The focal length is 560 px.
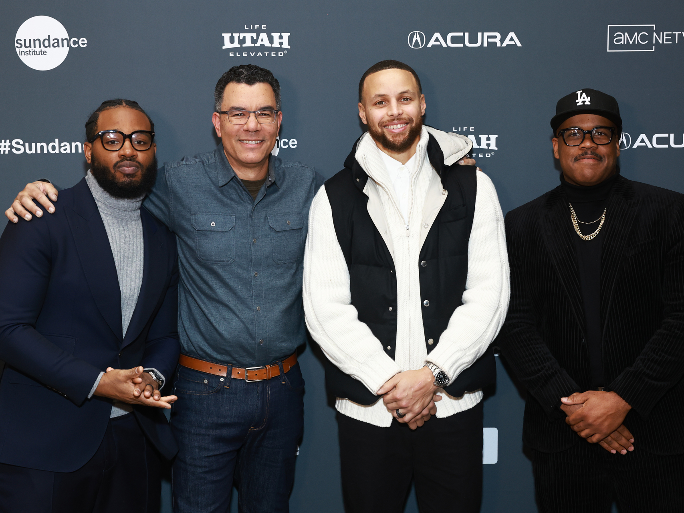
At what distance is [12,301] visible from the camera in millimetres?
1838

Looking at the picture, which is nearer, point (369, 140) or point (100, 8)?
point (369, 140)

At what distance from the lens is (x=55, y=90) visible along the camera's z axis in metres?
2.65

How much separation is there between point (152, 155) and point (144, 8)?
94cm

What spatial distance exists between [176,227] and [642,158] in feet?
7.18

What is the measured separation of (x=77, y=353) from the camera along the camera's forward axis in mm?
1930

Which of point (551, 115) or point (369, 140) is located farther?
point (551, 115)

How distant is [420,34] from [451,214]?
1056mm

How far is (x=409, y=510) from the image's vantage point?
2803 millimetres

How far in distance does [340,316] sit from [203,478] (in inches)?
33.3

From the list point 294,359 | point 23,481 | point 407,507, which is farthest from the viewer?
point 407,507

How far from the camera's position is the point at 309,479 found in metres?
2.80

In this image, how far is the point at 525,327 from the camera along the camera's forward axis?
7.07 feet

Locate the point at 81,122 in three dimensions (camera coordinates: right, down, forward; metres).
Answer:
(-1.25, -0.64, 2.66)

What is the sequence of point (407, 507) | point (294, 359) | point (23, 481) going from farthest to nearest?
1. point (407, 507)
2. point (294, 359)
3. point (23, 481)

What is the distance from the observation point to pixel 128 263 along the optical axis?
2.03 m

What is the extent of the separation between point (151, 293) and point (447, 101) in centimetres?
161

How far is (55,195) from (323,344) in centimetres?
110

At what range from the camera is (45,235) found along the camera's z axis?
74.8 inches

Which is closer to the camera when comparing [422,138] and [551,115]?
[422,138]

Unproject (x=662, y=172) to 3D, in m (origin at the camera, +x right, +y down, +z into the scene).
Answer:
(1.54, -0.40, 2.68)

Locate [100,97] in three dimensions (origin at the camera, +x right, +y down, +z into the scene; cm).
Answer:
(-115, -76, 265)

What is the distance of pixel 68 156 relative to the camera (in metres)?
2.69
